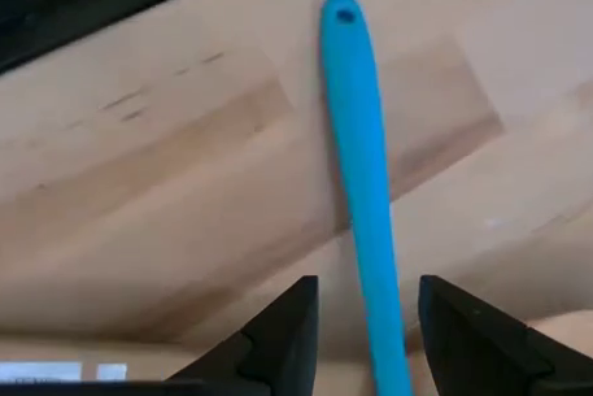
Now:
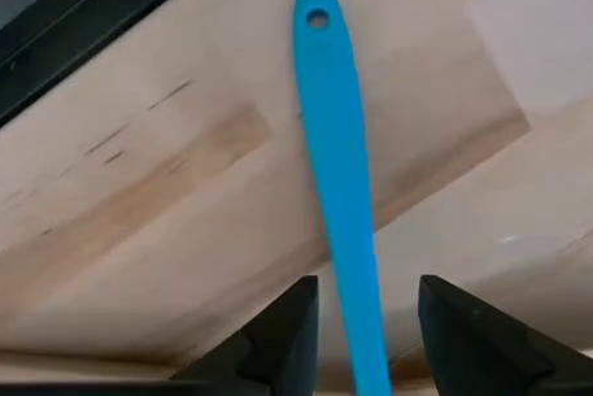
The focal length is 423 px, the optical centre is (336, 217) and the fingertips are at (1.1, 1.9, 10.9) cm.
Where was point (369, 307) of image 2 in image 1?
[386, 280]
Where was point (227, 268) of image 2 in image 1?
[241, 236]
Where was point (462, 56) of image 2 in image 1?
[452, 67]
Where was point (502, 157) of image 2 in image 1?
[483, 153]
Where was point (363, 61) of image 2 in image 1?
[376, 61]
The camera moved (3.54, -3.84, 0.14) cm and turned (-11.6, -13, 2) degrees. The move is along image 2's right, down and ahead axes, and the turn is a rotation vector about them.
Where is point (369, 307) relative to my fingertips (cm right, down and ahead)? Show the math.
In image 1: (386, 280)
Lens distortion: small
Without the rotation = (386, 280) rotated by (11.6, 13, -2) degrees = (488, 191)
Disparity in x = 488 - 369 = 119 px
Pixels from centre = 488 - 336 = 152 px
Depth = (focal length * move right - pixels from centre * move ahead) / disparity = (423 * 3.54 - 152 * 0.14) / 119 = (1497.42 - 21.28) / 119 = 1476.14 / 119 = 12.4 cm
Right of the camera = (x - centre x) * depth / focal length = (369 - 336) * 12.4 / 423 = 1.0 cm
Down from the camera = (y - centre y) * depth / focal length = (307 - 217) * 12.4 / 423 = 2.6 cm
Offset = (right, down, depth) - fingertips = (1.0, 2.6, 12.4) - (1.1, 1.9, 10.9) = (-0.1, 0.7, 1.5) cm
Would the fingertips close on that exact spot? maybe
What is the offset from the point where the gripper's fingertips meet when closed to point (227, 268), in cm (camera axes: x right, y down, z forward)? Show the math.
In image 1: (241, 236)
Lens distortion: small
Without the rotation = (241, 236) rotated by (11.6, 13, -2) degrees = (338, 152)
Disparity in y = 152 - 268 = -116 px
Pixels from centre = 152 - 217 = -65 px
Depth = (focal length * move down - pixels from centre * move ahead) / disparity = (423 * (-3.84) - (-65) * 0.14) / (-116) = (-1624.32 - (-9.1)) / (-116) = -1615.22 / (-116) = 13.9 cm
Right of the camera = (x - centre x) * depth / focal length = (227 - 336) * 13.9 / 423 = -3.6 cm
Down from the camera = (y - centre y) * depth / focal length = (268 - 217) * 13.9 / 423 = 1.7 cm
Offset = (right, down, depth) - fingertips = (-3.6, 1.7, 13.9) - (1.1, 1.9, 10.9) = (-4.7, -0.2, 3.0) cm
Would the fingertips close on that exact spot? no
